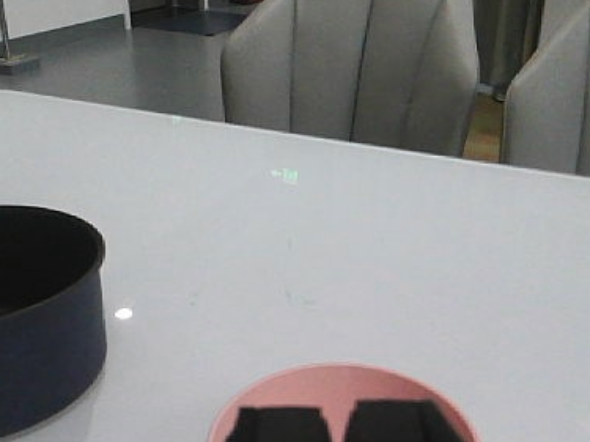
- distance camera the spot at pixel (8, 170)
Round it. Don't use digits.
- eighty-seven centimetres
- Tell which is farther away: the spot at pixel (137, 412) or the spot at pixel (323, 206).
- the spot at pixel (323, 206)
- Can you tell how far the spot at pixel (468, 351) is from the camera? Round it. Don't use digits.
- fifty-five centimetres
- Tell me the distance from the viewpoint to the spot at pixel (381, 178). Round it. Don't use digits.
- eighty-five centimetres
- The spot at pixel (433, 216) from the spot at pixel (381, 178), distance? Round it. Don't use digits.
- eleven centimetres
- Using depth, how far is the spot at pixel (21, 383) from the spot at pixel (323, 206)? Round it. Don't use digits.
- thirty-nine centimetres
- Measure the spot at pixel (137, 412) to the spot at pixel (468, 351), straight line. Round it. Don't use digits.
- twenty-three centimetres
